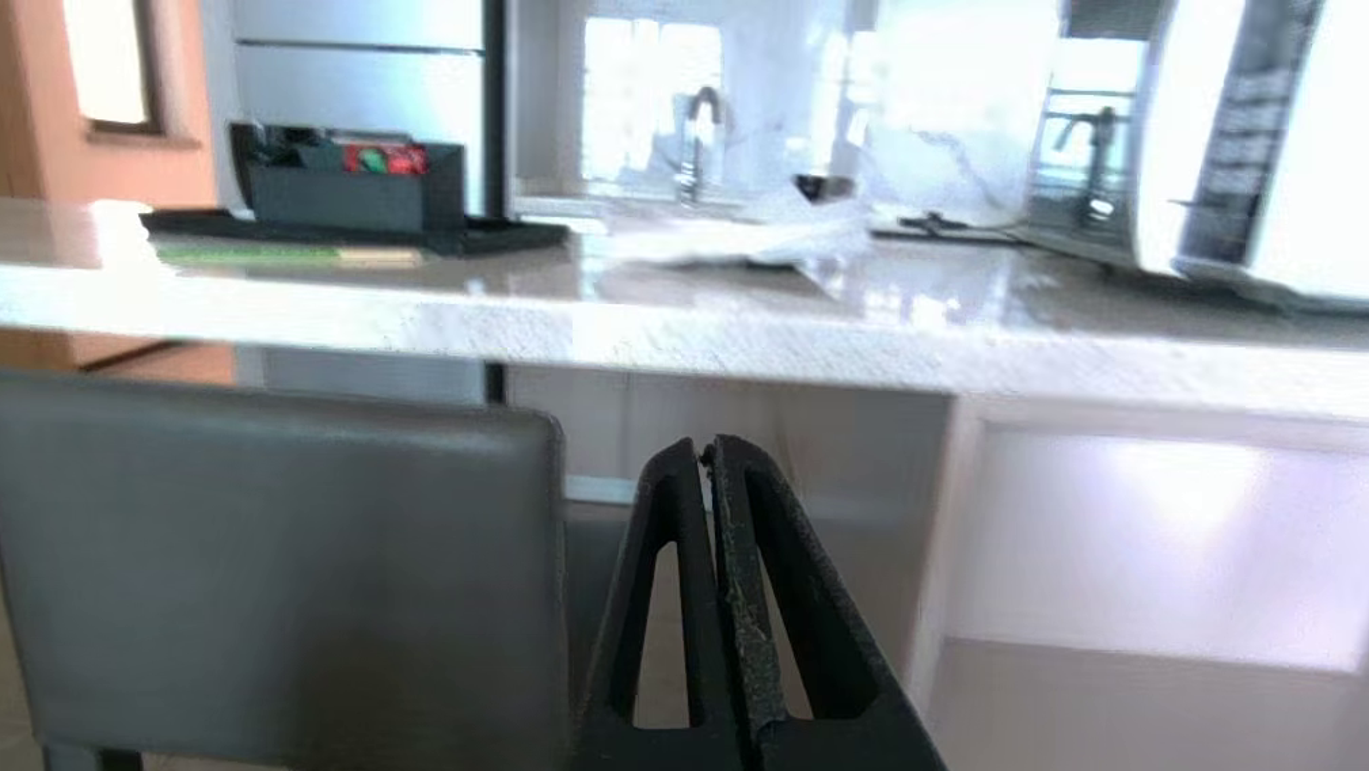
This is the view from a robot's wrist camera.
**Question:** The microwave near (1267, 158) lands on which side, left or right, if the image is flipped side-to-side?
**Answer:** left

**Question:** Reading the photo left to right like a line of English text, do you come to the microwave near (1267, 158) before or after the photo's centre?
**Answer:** after

